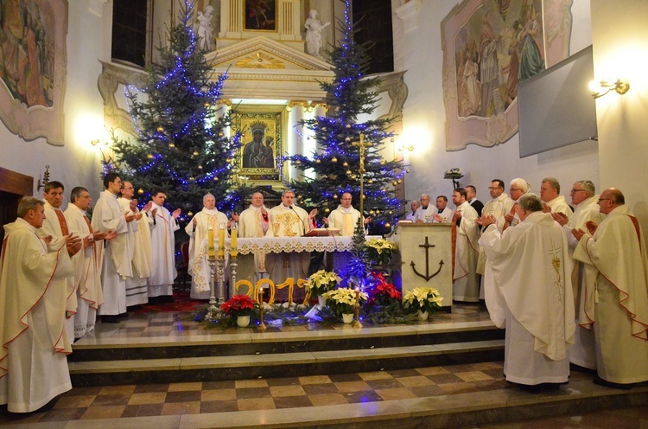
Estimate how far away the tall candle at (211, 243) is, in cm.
637.9
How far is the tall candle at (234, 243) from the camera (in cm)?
639.3
